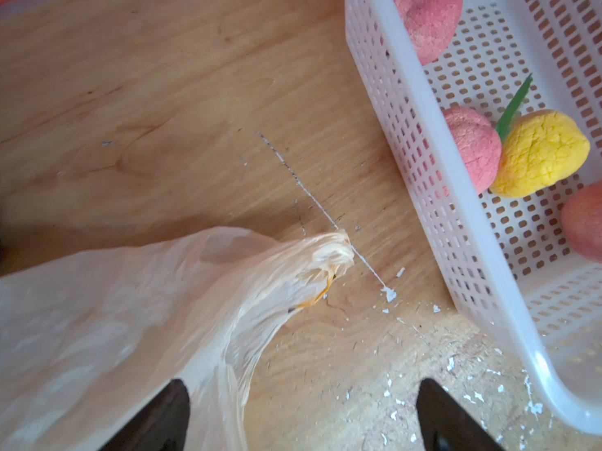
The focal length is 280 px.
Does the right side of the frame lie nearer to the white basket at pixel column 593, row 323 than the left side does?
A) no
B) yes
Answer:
B
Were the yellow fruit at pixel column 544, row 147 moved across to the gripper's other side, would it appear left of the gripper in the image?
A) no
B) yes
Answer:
B
